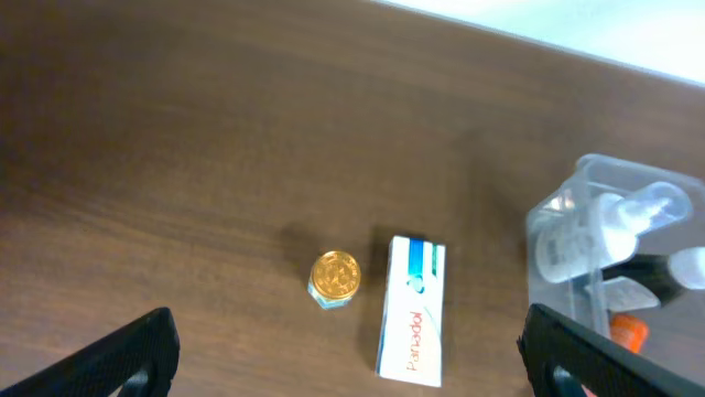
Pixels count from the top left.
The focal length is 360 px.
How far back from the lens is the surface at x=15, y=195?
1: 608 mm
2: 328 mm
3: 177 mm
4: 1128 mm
2

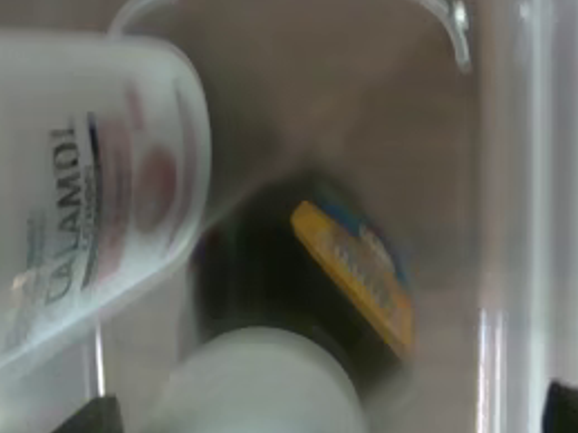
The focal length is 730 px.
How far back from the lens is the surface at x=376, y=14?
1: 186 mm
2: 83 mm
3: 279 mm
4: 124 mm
1

